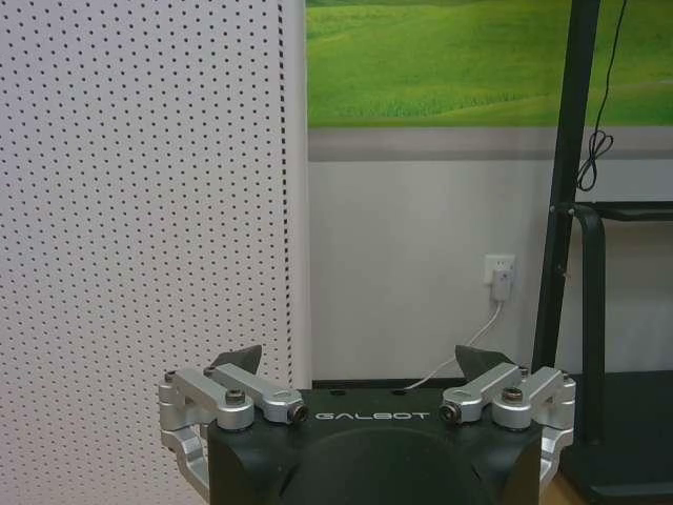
Query: Is the separation between the spot at (25, 264) and the camera under 10 inches? (yes/no)
Result: No.
Query: Work out how far the spot at (181, 193) is from the camera's viewpoint. Report lengths in inches. Answer in a sentence.
Result: It's 22.6 inches away.
Query: Can you tell how far the spot at (379, 68) is from the camera in inches? Tell me briefly.
Result: About 40.7 inches from the camera.
Query: I'm wondering how far the spot at (181, 193) is from the spot at (133, 104). Report lengths in inches. Tell me briefly.
Result: Roughly 5.1 inches in a straight line.
Query: How far would I have to move to get from the spot at (25, 264) to the spot at (149, 229) in a straight line in inches? Tell me briefly.
Result: Best guess: 7.4 inches.
Query: Which lies at a shorter distance from the camera: the spot at (56, 17) or the spot at (638, 303)? Answer in a sentence.
Result: The spot at (56, 17) is in front.
Query: the depth at the spot at (149, 229) in inches? Tell me briefly.
Result: Approximately 23.0 inches.
Query: How far is the spot at (379, 68) to the spot at (638, 303) in inches? Tell me briefly.
Result: Roughly 39.3 inches.
